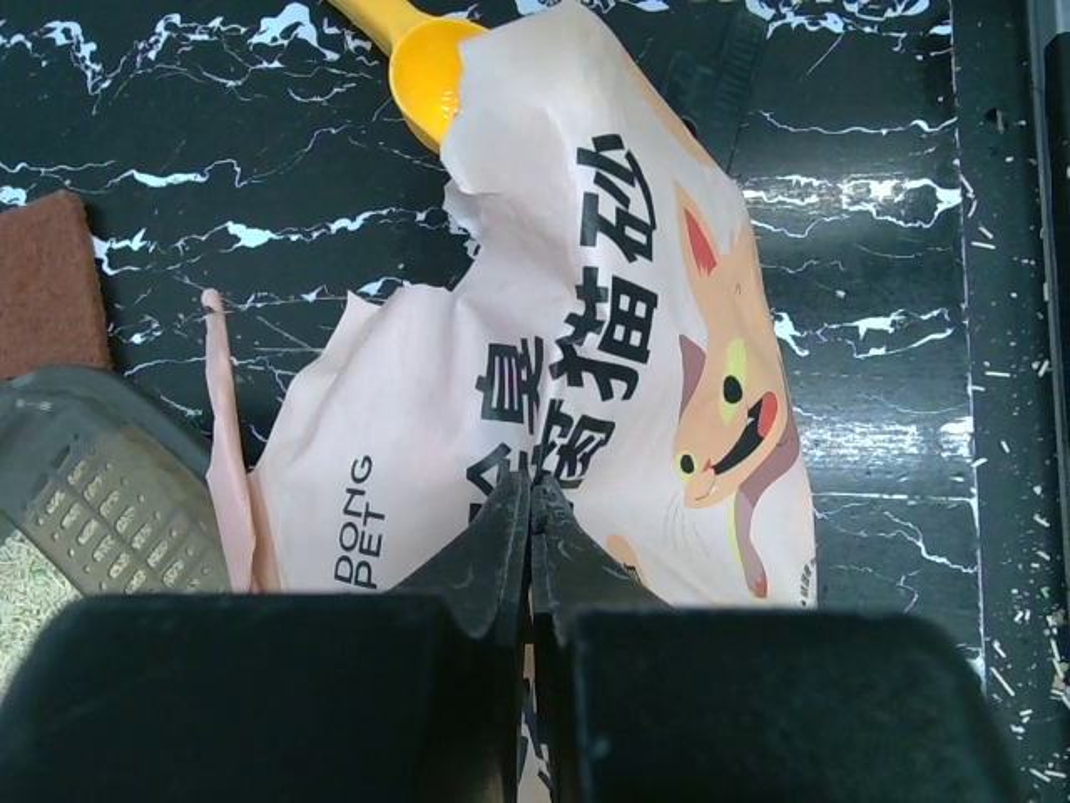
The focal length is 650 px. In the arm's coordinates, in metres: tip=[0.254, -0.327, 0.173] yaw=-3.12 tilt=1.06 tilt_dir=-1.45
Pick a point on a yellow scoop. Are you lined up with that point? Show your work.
Yellow scoop: at (422, 42)
Spot straight below the gripper: (591, 511)
Offset right in the image ≈ -0.075 m
Offset up in the image ≈ 0.217 m
Image right, in the arm's axes = (cos(yaw), sin(yaw)) = (cos(-3.12), sin(-3.12)) = (-1.000, -0.022)
Image up, in the arm's axes = (-sin(yaw), cos(yaw)) = (0.022, -1.000)
Move = offset right × image right + offset up × image up = -0.075 × (-1.000, -0.022) + 0.217 × (0.022, -1.000) = (0.080, -0.215) m
Target = tip + move = (0.254, -0.327) + (0.080, -0.215) = (0.334, -0.542) m
Distance to move = √(0.080² + (-0.215)²) = 0.229 m
Lined up (within 0.02 m)? 0.229 ≥ 0.02, so no
